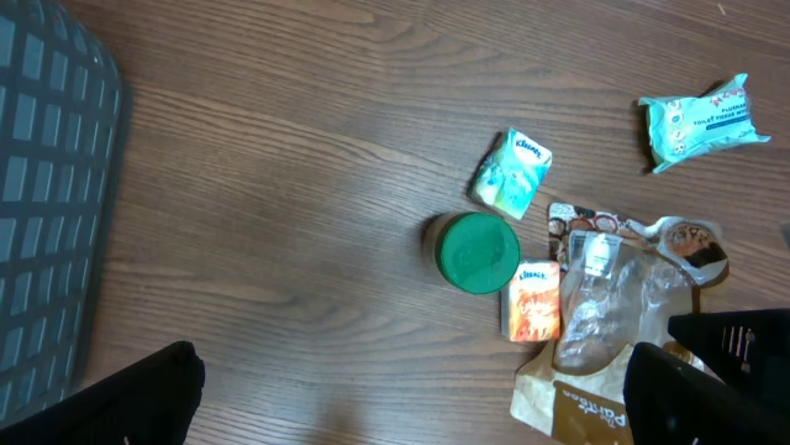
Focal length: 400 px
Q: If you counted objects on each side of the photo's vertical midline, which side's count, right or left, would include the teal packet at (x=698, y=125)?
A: Right
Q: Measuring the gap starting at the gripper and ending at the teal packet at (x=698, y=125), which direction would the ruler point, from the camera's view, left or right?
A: Right
